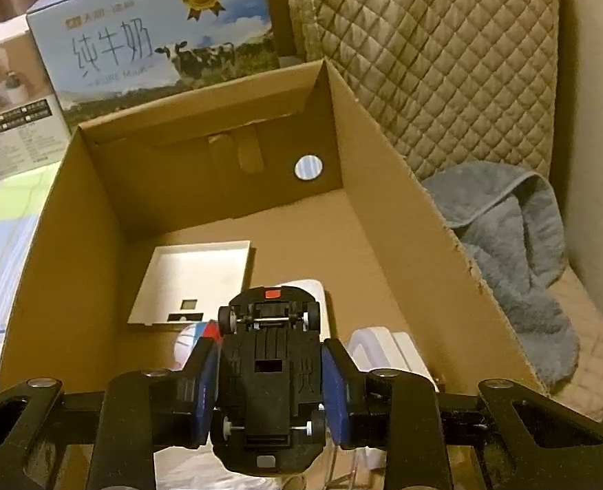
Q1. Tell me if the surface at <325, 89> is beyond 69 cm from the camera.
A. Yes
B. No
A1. B

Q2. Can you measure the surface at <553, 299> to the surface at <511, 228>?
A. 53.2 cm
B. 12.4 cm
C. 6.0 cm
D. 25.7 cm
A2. B

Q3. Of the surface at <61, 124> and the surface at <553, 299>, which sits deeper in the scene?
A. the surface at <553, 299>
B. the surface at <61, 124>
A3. A

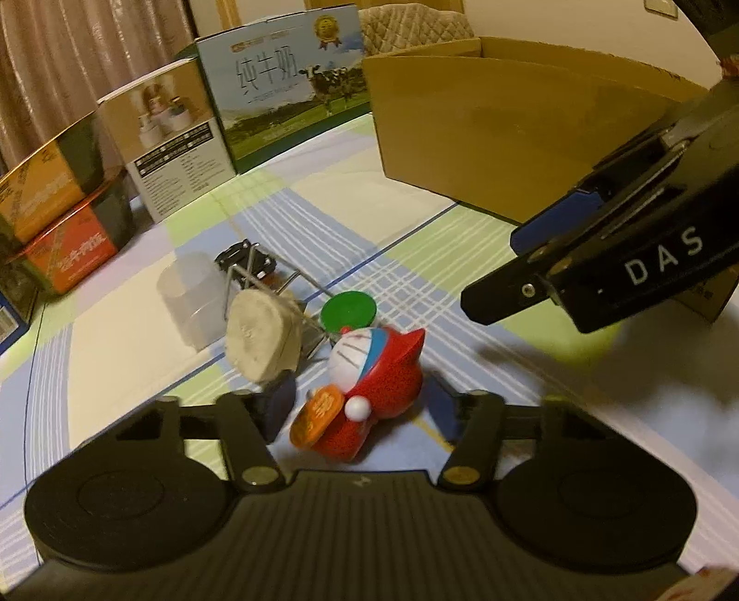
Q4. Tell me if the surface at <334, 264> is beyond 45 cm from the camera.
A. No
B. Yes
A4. A

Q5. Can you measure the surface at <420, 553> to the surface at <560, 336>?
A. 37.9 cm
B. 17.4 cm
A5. B

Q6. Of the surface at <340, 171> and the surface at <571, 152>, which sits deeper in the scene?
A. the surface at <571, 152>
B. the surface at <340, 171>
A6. B

